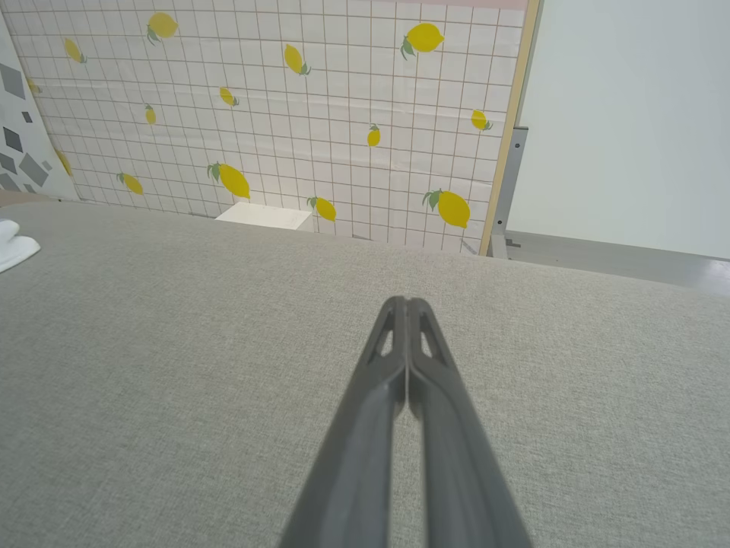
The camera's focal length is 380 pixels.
Operator: Can you see whether the spot at pixel (158, 498) or the spot at pixel (630, 168) is farther from the camera?
Robot: Farther: the spot at pixel (630, 168)
Operator: Looking at this photo, what's the depth of the spot at pixel (8, 33) (centimetres)?
Robot: Approximately 95.5 cm.
Operator: The spot at pixel (572, 275) or the spot at pixel (311, 95), farther from camera?
Robot: The spot at pixel (311, 95) is the farther one.
